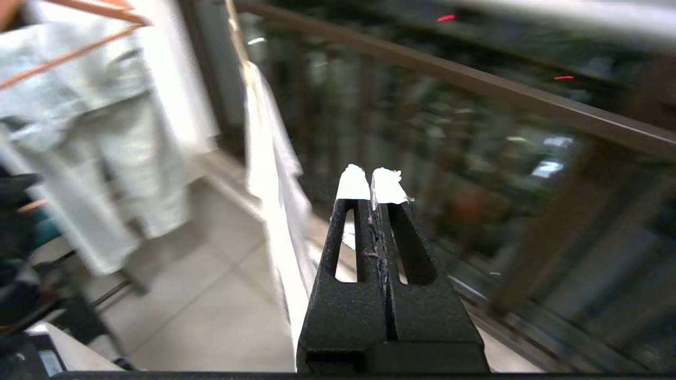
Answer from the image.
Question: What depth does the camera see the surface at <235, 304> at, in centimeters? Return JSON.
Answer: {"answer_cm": 150}

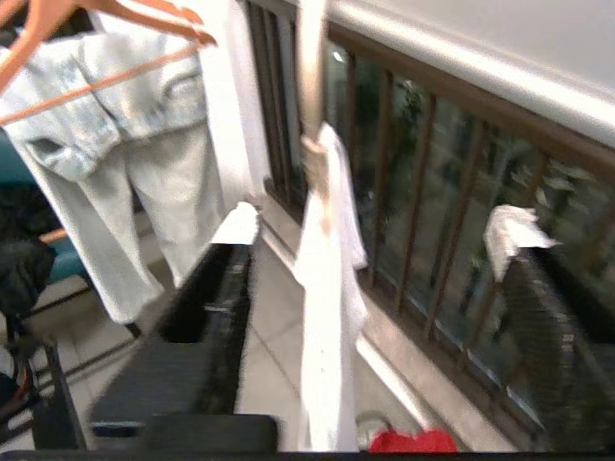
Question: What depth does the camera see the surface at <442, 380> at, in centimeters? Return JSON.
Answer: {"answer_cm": 119}

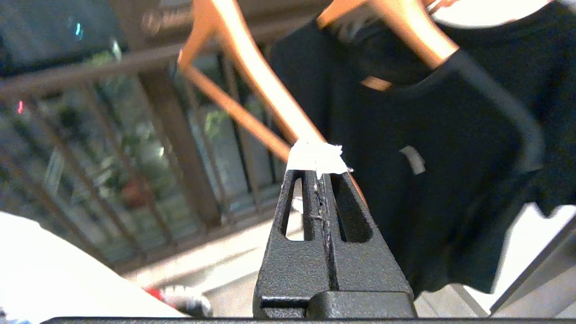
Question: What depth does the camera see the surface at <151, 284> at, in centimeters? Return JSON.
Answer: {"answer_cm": 121}

